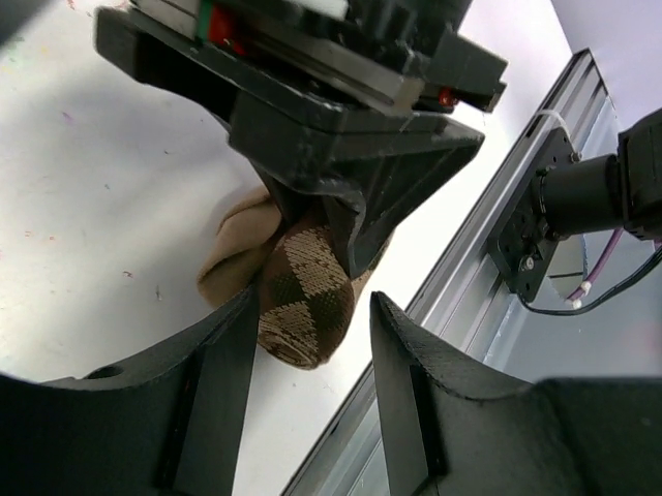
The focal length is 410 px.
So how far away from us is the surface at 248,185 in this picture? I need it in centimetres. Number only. 20.2
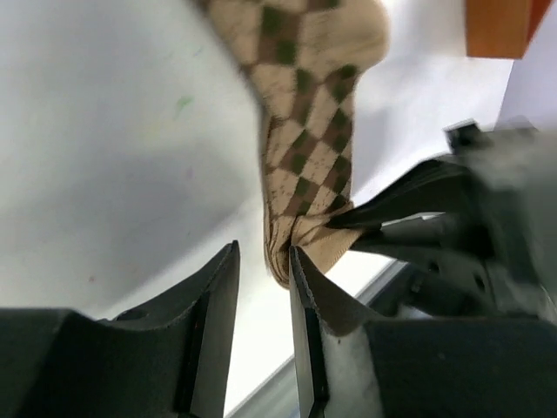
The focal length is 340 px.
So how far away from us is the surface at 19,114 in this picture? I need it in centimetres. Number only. 10.2
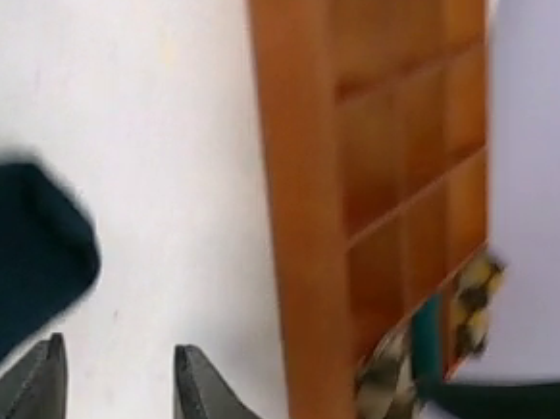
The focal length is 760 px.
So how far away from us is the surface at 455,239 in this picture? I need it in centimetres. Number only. 64.9
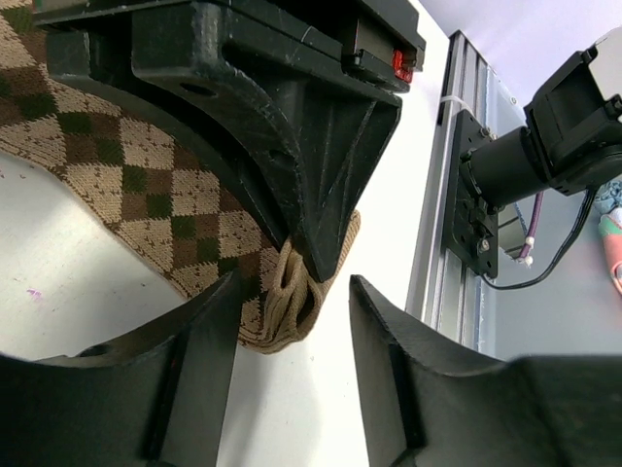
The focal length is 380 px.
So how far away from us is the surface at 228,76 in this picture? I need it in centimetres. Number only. 7.1
